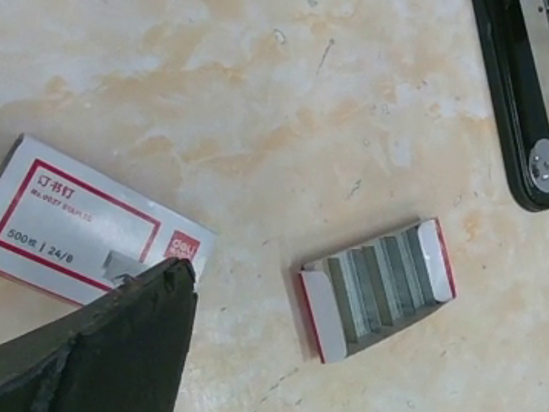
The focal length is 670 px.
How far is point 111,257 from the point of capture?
0.706 feet

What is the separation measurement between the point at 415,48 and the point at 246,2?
0.09 metres

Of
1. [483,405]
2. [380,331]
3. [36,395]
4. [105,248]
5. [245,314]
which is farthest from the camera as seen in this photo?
[483,405]

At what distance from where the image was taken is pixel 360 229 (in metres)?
0.28

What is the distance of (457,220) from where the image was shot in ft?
1.01

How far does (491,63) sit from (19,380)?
288 millimetres

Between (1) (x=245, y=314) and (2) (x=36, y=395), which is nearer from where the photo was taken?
(2) (x=36, y=395)

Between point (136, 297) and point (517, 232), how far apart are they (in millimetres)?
256

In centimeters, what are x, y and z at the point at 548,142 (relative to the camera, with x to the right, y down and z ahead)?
(14.3, -3.3, 32.8)

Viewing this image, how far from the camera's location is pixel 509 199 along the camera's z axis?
0.33 metres

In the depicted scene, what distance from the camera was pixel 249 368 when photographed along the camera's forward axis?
25.1 centimetres

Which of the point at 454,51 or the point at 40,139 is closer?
the point at 40,139

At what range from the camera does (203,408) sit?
9.47 inches

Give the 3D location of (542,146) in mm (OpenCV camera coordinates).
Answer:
(139, -31, 327)

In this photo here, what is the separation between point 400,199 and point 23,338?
20.9 centimetres

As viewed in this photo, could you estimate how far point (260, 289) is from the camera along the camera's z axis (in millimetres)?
254

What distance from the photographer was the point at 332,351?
258 mm

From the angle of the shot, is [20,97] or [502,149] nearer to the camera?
[20,97]

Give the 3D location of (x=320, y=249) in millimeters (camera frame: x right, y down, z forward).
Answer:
(20, 18, 269)

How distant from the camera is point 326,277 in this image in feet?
0.84

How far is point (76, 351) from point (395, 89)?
223 mm

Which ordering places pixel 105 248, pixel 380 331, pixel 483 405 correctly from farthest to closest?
pixel 483 405 → pixel 380 331 → pixel 105 248

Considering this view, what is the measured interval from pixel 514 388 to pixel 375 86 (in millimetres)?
167
